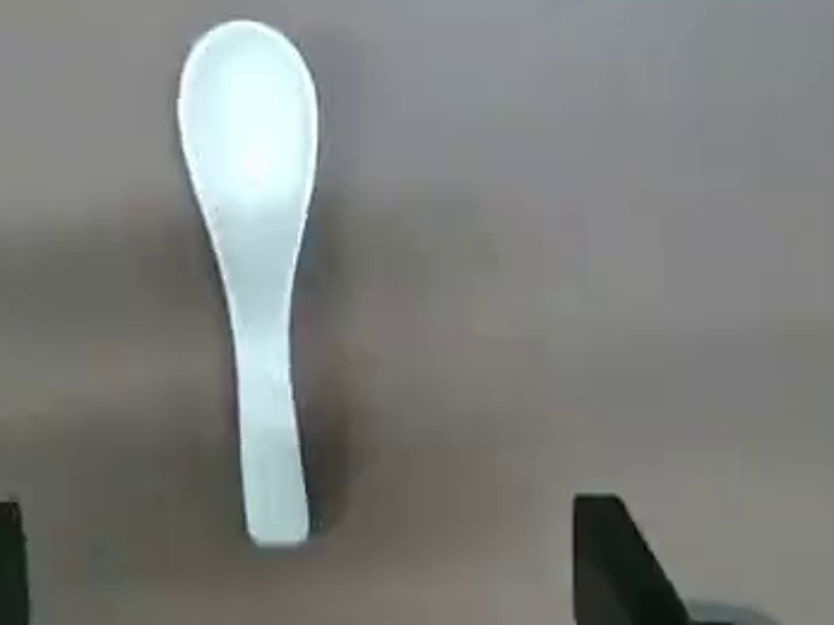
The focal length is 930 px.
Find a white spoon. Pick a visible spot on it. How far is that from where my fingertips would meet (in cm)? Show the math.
Where the fingertips would meet: pixel (307, 505), depth ~ 15.6 cm
White spoon: pixel (246, 85), depth ~ 24.7 cm
Ahead = object depth - fingertip depth = 24.7 - 15.6 = 9.1 cm
Right of the fingertips ~ -2.1 cm
Down from the fingertips ~ -8.0 cm
Total distance = sqrt(ahead**2 + right**2 + down**2) = sqrt(9.1**2 + (-2.1)**2 + (-8.0)**2) = 12.3 cm
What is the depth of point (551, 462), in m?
0.268
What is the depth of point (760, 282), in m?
0.263
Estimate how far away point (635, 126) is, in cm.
26.0
